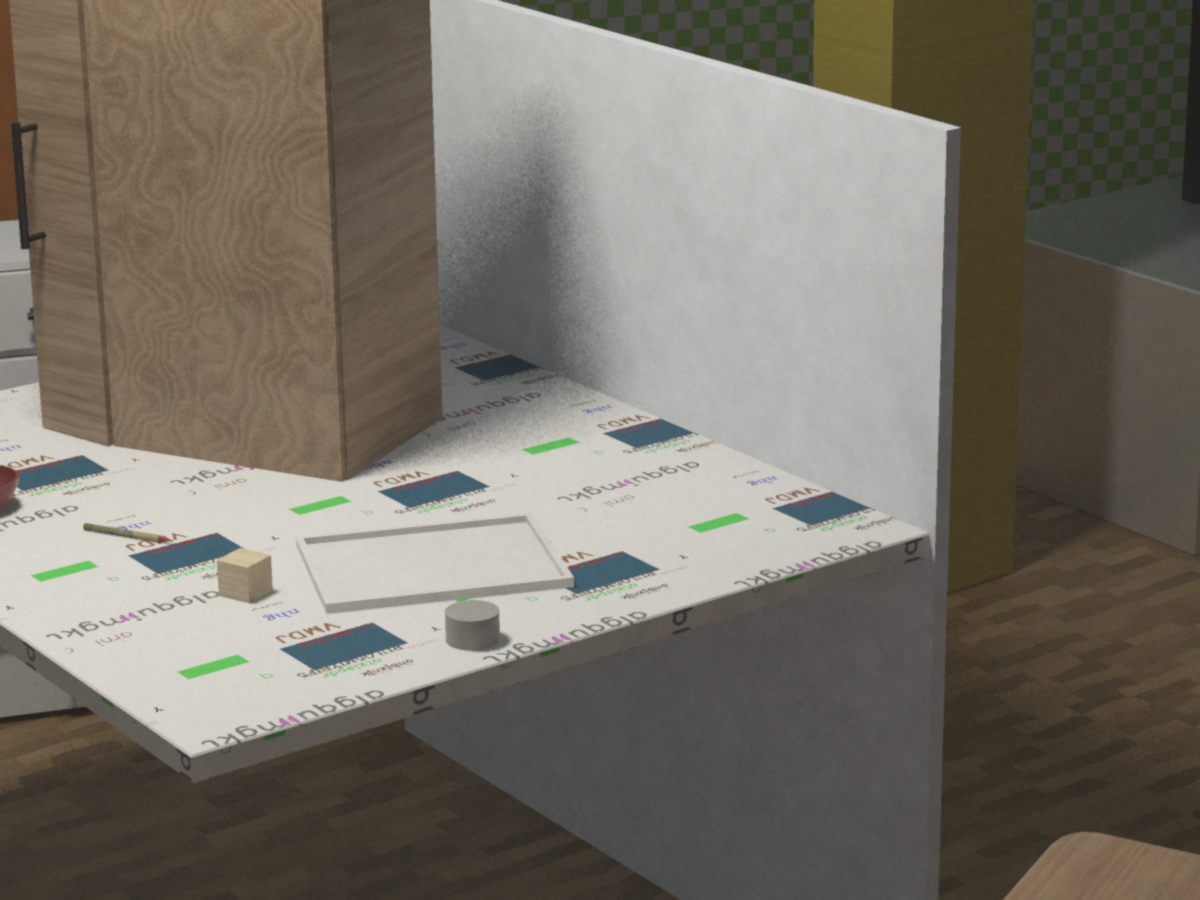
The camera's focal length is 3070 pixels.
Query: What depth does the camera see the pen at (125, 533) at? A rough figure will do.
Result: About 3.4 metres.
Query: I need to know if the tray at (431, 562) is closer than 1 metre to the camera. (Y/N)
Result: N
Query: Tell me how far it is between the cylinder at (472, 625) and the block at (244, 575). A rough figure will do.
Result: ~0.3 metres
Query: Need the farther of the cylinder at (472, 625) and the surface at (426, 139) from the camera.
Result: The surface at (426, 139) is further.
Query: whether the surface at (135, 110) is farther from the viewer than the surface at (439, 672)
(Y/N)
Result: Y
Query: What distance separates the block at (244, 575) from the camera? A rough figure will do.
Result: Roughly 3.2 metres from the viewpoint.
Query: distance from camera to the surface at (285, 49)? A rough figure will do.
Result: About 3.4 metres.
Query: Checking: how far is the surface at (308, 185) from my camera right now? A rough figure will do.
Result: I'd say 3.5 metres.
